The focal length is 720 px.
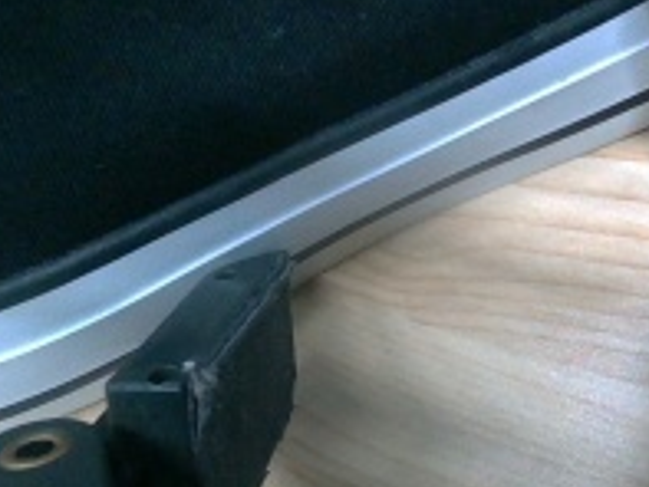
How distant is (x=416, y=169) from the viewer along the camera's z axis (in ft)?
0.343

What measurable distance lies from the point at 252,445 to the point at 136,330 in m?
0.026

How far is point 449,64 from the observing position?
0.315 ft

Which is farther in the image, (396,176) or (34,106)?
(396,176)

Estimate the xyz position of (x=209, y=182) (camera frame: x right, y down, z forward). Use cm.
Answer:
(-1.4, -0.7, 9.1)

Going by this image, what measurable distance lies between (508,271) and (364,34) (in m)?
0.046

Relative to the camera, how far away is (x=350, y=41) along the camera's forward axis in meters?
0.091

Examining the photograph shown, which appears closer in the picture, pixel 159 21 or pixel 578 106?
pixel 159 21

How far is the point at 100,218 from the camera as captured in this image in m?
0.088

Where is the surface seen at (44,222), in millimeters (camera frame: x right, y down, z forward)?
(-31, -2, 86)

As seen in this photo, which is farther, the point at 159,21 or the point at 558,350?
the point at 558,350

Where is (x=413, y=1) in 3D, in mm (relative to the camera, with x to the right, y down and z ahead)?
(12, -31, 92)

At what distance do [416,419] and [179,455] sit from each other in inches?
1.85

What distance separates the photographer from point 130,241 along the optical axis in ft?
0.298

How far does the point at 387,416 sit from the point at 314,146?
0.134 ft

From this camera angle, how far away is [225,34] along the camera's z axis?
85mm

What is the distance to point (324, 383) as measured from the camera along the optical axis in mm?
109

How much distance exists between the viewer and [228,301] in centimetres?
8.1

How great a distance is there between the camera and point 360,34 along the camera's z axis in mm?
91

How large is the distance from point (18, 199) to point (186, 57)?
0.078ft
